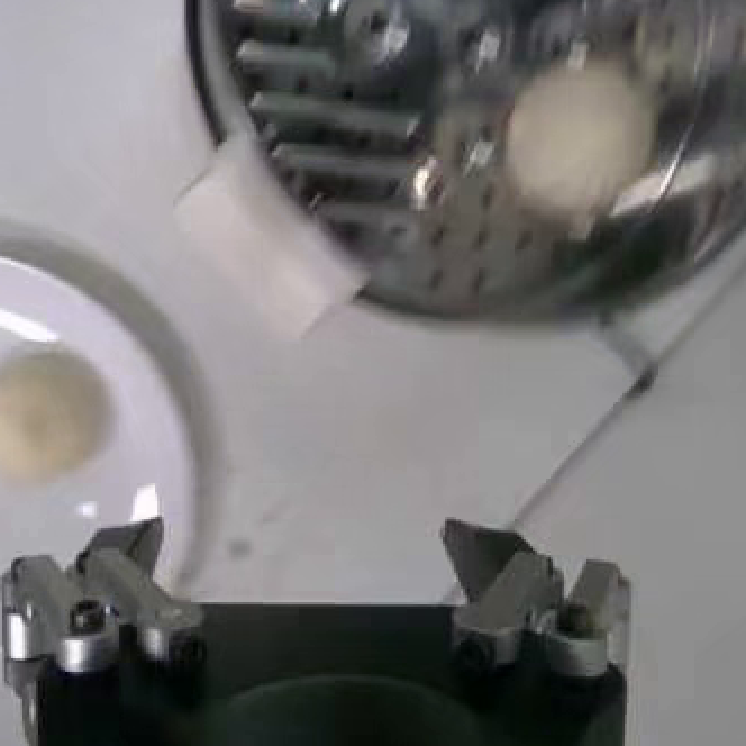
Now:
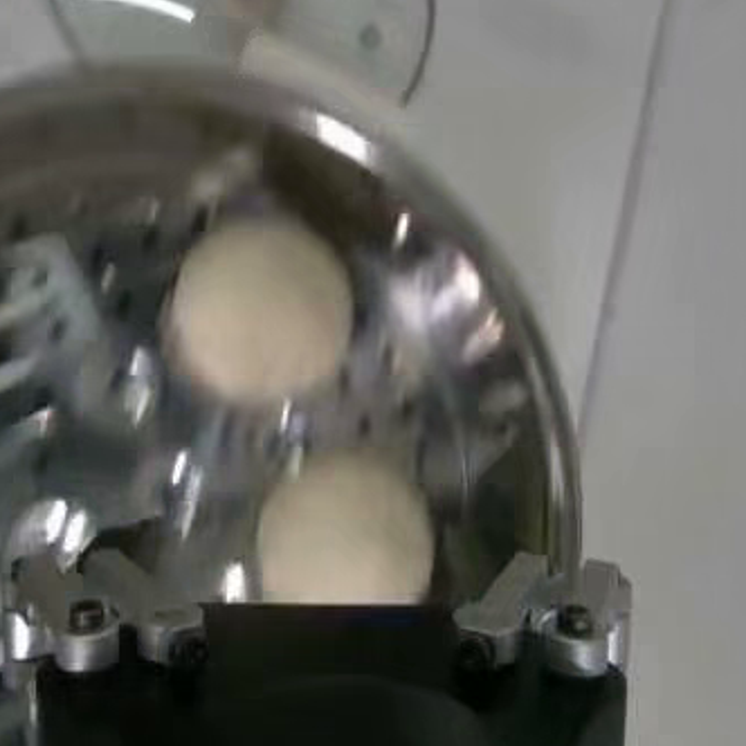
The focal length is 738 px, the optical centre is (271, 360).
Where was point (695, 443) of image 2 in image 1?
out of view
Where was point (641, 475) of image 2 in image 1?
out of view
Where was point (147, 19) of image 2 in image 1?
out of view
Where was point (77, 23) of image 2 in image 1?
out of view
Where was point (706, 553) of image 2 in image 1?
out of view
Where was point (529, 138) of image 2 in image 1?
out of view
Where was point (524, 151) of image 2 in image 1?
out of view
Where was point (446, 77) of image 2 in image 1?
out of view
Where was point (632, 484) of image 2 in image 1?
out of view
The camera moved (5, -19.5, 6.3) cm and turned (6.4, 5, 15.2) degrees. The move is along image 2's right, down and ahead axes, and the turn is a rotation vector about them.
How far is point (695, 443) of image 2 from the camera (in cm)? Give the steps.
Same point in image 1: out of view, so can't triangulate
Depth by eye: about 50.4 cm
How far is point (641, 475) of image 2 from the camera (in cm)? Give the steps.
Same point in image 1: out of view, so can't triangulate
Depth by eye: about 51.3 cm
